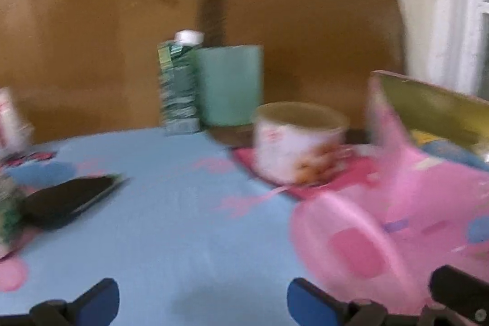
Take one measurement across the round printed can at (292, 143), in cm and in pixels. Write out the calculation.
True size ~ 8.4 cm
Endpoints: (253, 142), (343, 146)
Size in pixels = sqrt((343 - 253)**2 + (146 - 142)**2) = 90 px
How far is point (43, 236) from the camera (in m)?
0.233
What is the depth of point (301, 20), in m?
0.430
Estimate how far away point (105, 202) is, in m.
0.274
